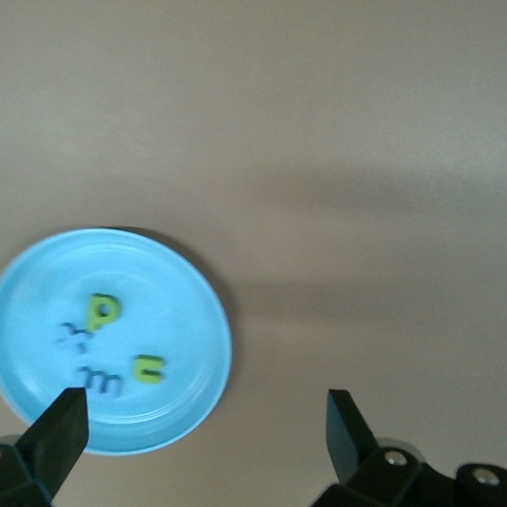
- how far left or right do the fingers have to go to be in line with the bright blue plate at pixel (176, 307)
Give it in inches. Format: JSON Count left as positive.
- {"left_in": 1.5}
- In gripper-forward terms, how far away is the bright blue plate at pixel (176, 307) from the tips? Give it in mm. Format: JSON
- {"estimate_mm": 183}
